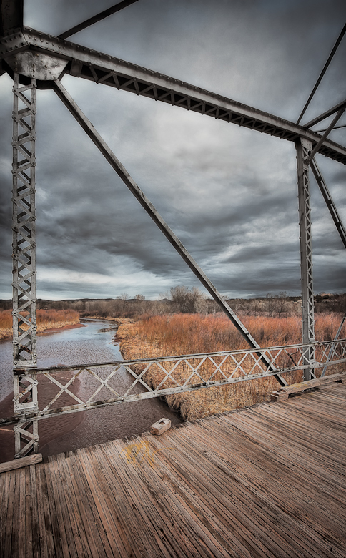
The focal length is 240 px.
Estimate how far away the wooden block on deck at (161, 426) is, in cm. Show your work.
Edges: (151, 433), (170, 420)
True size: about 39.2 cm
Apparent size = sqrt((170 - 151)^2 + (433 - 420)^2) = 23 px
Depth = focal length * true size / apparent size = 240 * 39.2 / 23 = 409.0 cm
